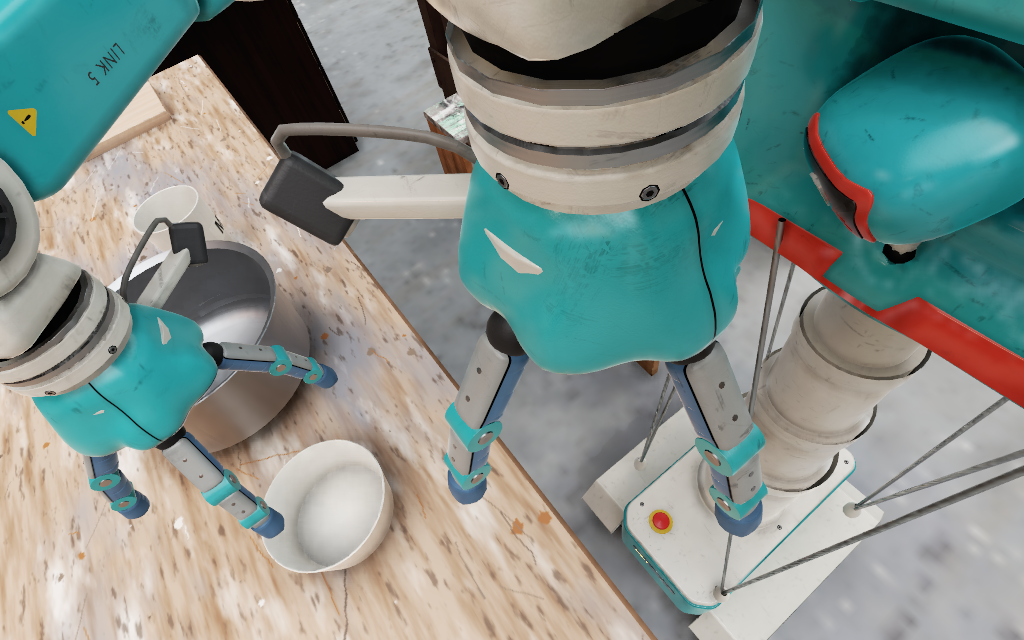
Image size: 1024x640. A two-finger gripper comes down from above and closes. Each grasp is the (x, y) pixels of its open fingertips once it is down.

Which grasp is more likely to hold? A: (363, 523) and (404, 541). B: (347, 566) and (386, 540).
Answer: A

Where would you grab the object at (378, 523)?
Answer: [[364, 527], [398, 545]]

